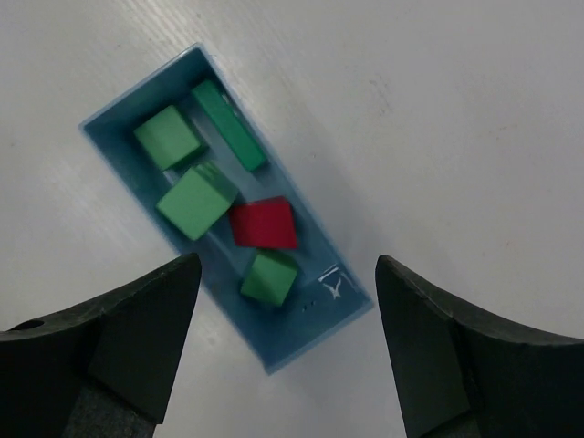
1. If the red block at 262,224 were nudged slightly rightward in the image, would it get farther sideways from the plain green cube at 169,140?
yes
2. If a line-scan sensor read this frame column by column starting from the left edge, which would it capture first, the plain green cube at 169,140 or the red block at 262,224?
the plain green cube
